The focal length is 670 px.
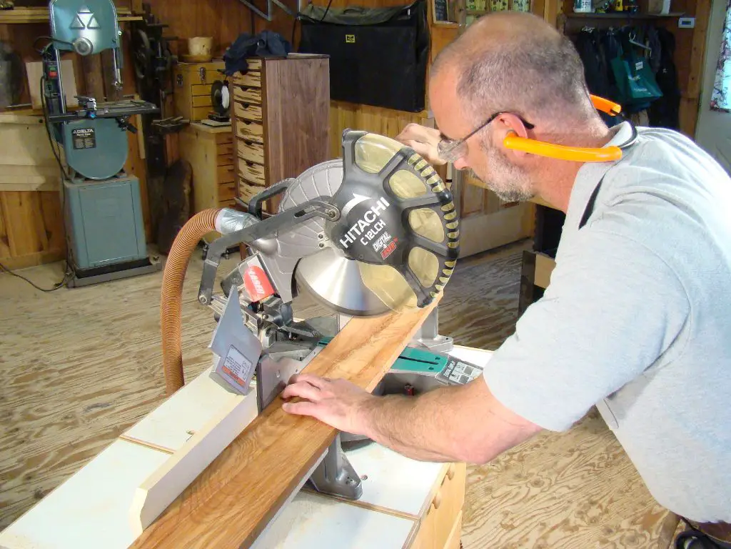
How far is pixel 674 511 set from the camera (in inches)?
43.9

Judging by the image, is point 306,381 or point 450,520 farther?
point 450,520

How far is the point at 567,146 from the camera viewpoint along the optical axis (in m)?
1.06

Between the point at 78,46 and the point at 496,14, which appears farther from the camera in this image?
the point at 78,46

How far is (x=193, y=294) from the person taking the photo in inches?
153

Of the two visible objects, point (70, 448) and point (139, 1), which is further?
point (139, 1)

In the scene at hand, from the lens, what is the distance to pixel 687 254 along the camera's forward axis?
33.9 inches

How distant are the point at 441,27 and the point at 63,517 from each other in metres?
3.29

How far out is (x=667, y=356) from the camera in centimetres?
90

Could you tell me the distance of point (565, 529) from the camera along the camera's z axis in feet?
7.13

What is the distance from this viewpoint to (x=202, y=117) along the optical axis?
450 centimetres

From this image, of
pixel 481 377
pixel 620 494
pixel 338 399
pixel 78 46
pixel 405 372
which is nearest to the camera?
pixel 481 377

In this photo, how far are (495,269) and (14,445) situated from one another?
292cm

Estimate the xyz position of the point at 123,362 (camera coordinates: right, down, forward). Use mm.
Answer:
(-1122, 406, 3123)

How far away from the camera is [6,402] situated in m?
2.80

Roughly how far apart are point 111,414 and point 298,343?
1624 millimetres

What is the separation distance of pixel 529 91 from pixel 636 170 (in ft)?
0.71

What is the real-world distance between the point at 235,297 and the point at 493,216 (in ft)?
12.3

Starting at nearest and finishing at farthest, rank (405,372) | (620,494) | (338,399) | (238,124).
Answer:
(338,399) < (405,372) < (620,494) < (238,124)

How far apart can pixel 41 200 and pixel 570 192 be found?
397 centimetres

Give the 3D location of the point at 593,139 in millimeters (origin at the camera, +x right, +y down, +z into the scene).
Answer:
(367, -216, 1082)

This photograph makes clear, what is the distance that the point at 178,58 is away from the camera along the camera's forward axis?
14.9 feet

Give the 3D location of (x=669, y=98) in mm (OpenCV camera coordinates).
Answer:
(2012, -1166, 4457)
